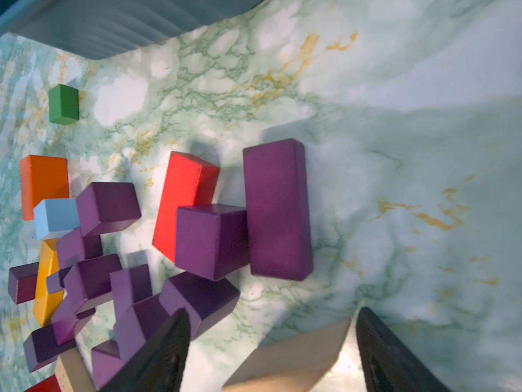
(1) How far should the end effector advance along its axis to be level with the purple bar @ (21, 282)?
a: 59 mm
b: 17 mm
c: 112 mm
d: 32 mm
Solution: c: 112 mm
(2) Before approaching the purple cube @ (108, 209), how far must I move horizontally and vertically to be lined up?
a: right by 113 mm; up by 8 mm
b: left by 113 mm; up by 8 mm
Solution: b: left by 113 mm; up by 8 mm
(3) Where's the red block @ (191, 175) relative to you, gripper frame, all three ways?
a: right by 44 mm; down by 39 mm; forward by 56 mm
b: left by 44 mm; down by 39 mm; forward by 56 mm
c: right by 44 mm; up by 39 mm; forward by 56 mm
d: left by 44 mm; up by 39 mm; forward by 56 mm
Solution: d: left by 44 mm; up by 39 mm; forward by 56 mm
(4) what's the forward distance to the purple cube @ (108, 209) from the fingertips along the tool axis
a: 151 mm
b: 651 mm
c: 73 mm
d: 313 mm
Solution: c: 73 mm
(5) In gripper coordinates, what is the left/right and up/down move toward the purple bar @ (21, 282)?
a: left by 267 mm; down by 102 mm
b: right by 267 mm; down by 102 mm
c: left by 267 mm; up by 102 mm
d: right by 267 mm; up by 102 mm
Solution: a: left by 267 mm; down by 102 mm
